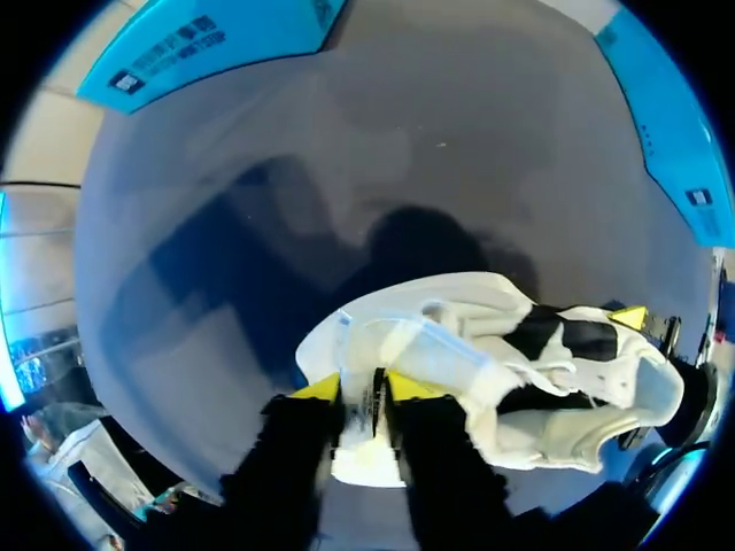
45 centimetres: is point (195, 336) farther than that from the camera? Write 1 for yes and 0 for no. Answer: 0
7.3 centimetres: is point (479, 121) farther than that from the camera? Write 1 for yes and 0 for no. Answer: 1
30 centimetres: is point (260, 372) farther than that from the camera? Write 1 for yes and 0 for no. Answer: 0
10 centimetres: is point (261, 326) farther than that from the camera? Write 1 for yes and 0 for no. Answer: 1
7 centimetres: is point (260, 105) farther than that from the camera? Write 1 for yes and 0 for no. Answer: 1
